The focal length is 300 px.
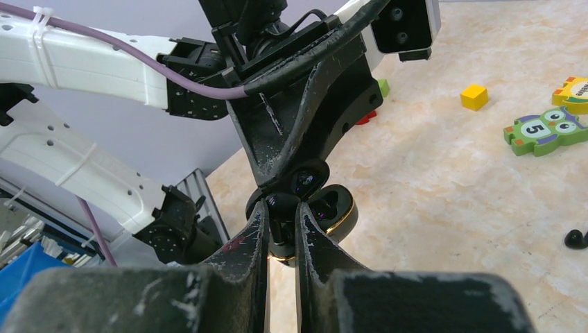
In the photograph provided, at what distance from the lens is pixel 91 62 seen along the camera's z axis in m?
0.269

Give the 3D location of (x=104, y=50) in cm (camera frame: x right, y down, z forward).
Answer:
(-16.9, -10.6, 26.5)

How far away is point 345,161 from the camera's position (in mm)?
517

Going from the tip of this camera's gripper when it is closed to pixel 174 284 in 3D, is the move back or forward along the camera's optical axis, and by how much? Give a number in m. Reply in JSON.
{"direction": "back", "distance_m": 0.116}

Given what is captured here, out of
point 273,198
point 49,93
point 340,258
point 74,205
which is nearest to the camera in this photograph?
point 340,258

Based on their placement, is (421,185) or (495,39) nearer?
(421,185)

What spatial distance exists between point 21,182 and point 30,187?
18 millimetres

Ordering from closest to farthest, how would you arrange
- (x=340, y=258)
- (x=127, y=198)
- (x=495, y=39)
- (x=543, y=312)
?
(x=340, y=258), (x=543, y=312), (x=127, y=198), (x=495, y=39)

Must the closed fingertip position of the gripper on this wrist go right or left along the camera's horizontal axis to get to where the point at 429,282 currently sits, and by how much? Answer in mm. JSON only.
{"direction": "right", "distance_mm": 19}

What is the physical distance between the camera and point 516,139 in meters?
0.363

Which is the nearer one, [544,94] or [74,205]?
[544,94]

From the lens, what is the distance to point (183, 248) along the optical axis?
444 millimetres

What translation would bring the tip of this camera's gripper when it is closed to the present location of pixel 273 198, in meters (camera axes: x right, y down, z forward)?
(-0.006, -0.005, 0.003)

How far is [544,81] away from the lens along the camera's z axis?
0.418 metres

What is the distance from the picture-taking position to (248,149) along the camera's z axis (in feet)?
0.576

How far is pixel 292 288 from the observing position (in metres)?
0.406

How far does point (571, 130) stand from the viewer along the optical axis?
13.20 inches

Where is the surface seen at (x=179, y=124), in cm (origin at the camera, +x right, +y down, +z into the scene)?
(-27.0, -10.4, 70.6)

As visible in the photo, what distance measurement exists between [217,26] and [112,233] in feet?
2.181

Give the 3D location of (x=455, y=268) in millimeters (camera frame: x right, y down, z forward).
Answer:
(174, 107, 321)

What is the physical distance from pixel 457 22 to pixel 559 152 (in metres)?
0.401

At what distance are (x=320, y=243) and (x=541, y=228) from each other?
32.5cm

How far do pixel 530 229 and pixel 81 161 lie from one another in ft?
1.666

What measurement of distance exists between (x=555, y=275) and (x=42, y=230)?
2.920 ft

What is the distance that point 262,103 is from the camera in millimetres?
196

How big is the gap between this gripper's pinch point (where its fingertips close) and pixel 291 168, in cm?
2.5

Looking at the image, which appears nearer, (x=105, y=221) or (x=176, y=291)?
(x=176, y=291)
